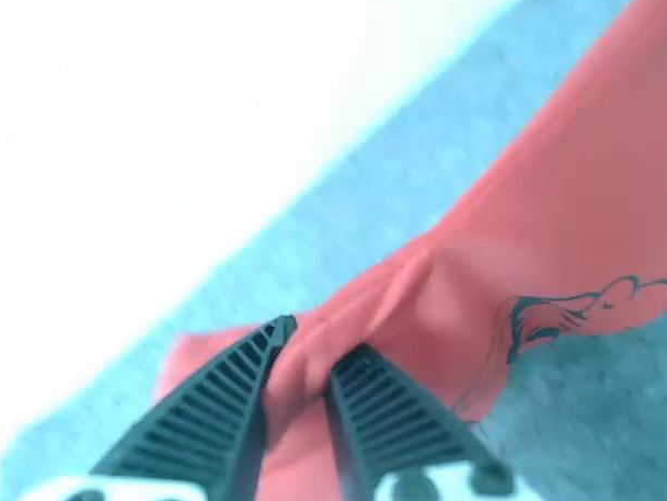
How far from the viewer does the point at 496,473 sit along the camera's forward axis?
0.079 metres

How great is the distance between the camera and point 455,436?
8.8 cm

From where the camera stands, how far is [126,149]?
18.62 inches

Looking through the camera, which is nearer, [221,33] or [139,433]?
[139,433]

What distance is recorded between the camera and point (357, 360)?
11.6cm

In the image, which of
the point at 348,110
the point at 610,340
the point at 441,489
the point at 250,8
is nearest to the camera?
the point at 441,489

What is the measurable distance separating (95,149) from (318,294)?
0.251 m

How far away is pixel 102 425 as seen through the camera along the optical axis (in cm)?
55.6

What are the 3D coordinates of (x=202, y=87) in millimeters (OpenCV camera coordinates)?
(-124, -154, 468)

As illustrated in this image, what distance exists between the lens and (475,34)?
1.848 ft

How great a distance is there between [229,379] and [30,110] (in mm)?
419

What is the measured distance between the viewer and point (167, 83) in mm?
453

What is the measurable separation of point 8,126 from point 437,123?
405 mm

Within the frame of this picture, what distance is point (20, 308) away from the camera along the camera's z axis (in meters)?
0.527

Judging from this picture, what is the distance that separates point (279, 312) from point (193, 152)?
0.186 meters

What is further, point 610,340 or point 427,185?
point 427,185

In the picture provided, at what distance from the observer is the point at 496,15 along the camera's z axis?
1.839 ft

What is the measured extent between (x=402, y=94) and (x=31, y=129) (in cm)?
37.7

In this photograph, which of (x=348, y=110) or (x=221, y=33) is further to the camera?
(x=348, y=110)

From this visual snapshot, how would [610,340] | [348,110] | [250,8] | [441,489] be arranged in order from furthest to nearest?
[348,110] > [250,8] > [610,340] > [441,489]

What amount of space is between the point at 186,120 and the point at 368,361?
1.391 ft

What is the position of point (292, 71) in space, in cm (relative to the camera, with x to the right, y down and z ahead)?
(-4.1, -18.0, 49.8)

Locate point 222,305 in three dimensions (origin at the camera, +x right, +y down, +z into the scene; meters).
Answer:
(-0.125, 0.062, 0.558)
